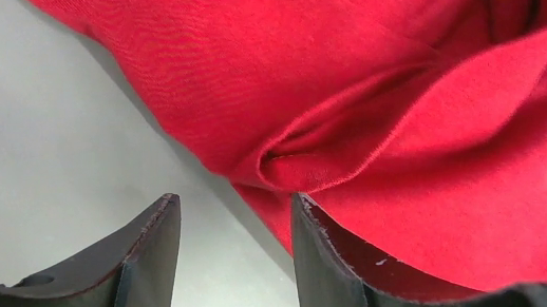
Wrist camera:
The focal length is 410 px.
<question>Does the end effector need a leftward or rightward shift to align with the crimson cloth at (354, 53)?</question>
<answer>Right, that's it.</answer>
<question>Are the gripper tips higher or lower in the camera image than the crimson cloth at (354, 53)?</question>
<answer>The gripper tips are lower in the camera image.</answer>
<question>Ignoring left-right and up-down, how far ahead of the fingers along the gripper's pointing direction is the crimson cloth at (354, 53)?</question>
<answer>Estimated 5.5 centimetres.</answer>
